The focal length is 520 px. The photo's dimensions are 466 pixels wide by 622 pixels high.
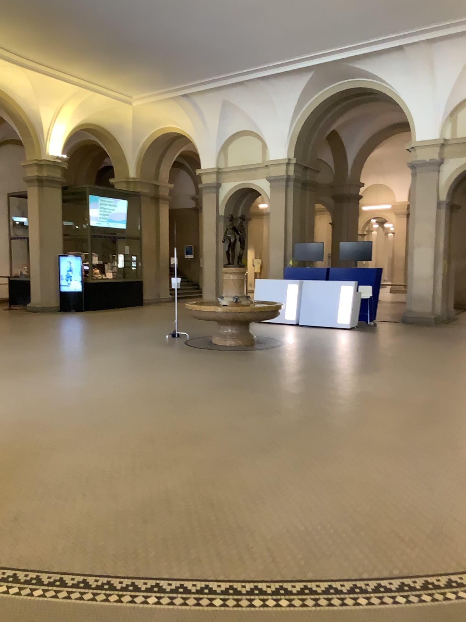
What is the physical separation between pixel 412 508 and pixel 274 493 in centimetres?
90

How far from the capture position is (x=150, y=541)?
9.57 ft

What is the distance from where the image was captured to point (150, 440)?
178 inches

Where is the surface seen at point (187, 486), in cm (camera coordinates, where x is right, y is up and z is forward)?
(-32, -128, 363)

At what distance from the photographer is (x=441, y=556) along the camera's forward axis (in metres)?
2.78

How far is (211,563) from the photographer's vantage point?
2.71m

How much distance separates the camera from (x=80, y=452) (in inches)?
166

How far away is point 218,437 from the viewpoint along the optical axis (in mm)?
4621

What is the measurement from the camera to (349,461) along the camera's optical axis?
4.09 m

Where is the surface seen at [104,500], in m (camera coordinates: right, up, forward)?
(-0.84, -1.29, 3.40)

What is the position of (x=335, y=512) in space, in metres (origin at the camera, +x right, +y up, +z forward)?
(0.65, -1.32, 3.27)

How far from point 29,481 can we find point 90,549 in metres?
1.08

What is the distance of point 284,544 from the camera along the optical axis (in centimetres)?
290

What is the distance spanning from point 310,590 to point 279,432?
228cm

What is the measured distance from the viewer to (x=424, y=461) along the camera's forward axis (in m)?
4.08
